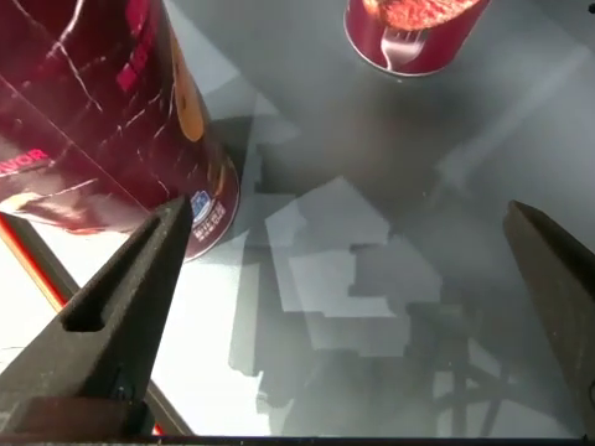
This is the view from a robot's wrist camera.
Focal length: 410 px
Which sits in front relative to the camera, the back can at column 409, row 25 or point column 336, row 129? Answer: Of the back can at column 409, row 25 and point column 336, row 129, nearest the camera position is the back can at column 409, row 25.
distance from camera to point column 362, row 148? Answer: Relative to the camera, point column 362, row 148 sits at a depth of 20.9 centimetres.
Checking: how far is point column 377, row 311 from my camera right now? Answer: The image puts point column 377, row 311 at a depth of 18.4 centimetres.
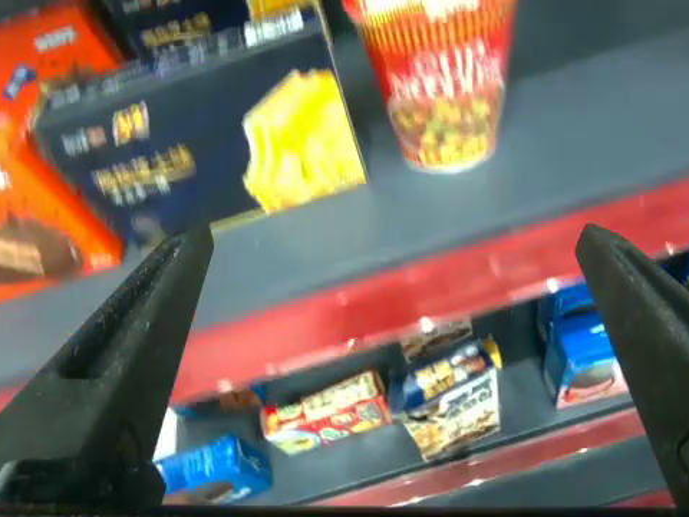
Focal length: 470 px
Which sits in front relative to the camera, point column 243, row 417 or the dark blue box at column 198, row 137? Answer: Of point column 243, row 417 and the dark blue box at column 198, row 137, nearest the camera position is the dark blue box at column 198, row 137.
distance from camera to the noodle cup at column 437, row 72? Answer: Relative to the camera, the noodle cup at column 437, row 72 sits at a depth of 23.9 centimetres.
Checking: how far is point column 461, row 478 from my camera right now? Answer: The image puts point column 461, row 478 at a depth of 58.8 centimetres.
